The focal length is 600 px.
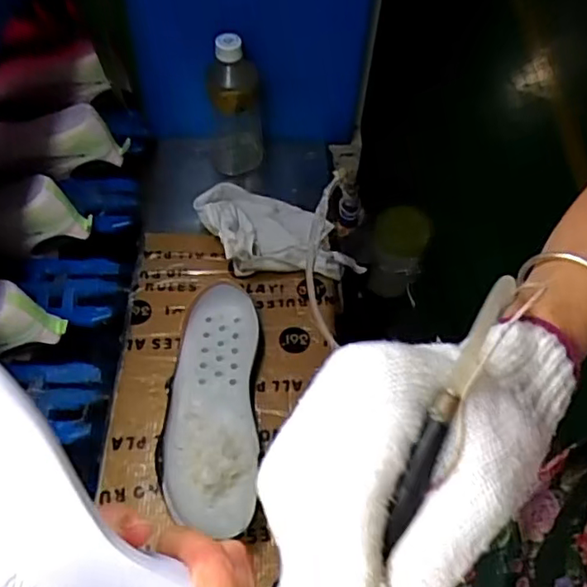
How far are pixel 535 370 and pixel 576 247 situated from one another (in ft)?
0.291

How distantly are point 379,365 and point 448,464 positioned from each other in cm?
4.1

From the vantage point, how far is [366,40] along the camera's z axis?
640 millimetres

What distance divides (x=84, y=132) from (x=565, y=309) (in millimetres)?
664

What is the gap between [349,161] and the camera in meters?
0.844

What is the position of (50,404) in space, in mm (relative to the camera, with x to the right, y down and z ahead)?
(-257, 117, 635)

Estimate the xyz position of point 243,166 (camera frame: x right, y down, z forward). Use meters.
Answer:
(-0.064, -0.163, 0.772)

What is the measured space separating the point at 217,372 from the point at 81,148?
371 mm

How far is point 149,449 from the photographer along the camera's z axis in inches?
23.02

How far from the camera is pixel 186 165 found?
31.60 inches

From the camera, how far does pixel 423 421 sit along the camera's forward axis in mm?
206

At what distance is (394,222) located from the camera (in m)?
0.788

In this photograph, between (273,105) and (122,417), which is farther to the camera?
(273,105)

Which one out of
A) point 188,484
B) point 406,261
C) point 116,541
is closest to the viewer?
point 116,541

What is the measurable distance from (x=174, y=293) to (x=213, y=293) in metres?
0.061

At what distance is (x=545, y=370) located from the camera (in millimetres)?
248

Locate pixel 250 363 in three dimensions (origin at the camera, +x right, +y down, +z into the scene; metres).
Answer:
(-0.044, 0.072, 0.622)

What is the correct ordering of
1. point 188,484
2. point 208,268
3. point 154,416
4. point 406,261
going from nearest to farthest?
point 188,484 < point 154,416 < point 208,268 < point 406,261

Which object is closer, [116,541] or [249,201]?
[116,541]

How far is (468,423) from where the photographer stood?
0.698ft

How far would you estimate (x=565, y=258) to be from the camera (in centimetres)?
30.2

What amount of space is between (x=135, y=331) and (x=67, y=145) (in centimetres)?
28.5

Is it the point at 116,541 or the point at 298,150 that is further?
the point at 298,150
